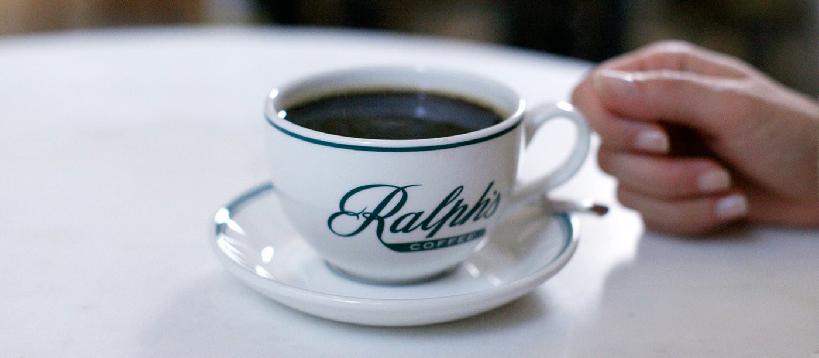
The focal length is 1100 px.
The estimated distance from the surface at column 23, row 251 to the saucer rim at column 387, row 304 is 0.171 meters.
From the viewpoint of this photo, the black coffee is 0.449 meters away.
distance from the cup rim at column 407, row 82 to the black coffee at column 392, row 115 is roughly 0.034 meters
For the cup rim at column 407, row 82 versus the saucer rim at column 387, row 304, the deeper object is the cup rim.
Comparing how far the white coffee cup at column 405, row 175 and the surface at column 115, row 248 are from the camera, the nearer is the white coffee cup at column 405, row 175.
